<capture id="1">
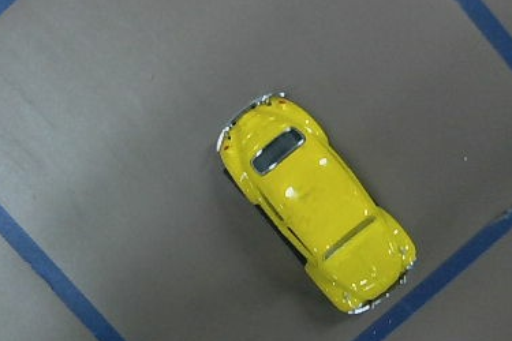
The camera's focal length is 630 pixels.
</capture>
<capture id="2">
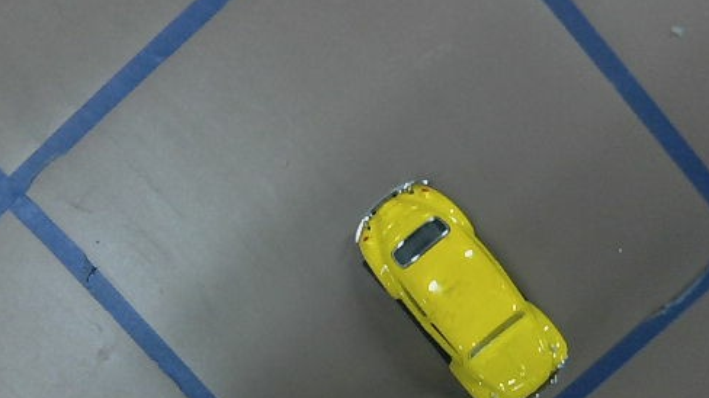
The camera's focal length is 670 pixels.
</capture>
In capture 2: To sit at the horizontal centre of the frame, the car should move left.
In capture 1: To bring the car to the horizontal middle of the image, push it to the left.
